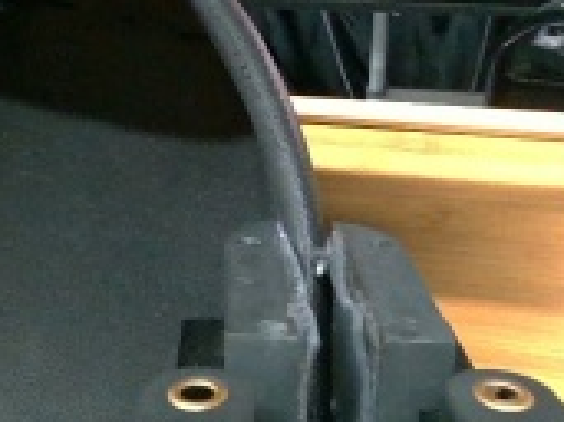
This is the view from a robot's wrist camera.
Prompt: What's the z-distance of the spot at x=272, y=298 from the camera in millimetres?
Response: Looks like 84 mm.

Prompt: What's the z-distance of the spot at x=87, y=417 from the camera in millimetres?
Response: Looks like 118 mm.

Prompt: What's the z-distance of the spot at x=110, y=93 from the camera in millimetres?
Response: Looks like 174 mm.

